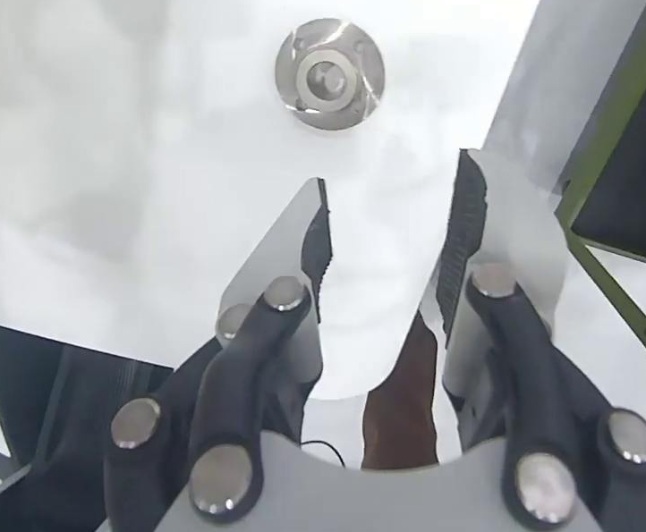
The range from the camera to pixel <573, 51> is 68.8 cm.
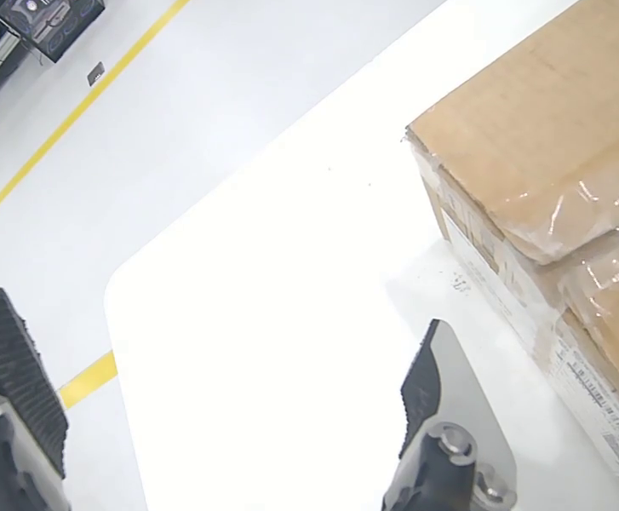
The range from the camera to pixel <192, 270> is 50.9 cm.
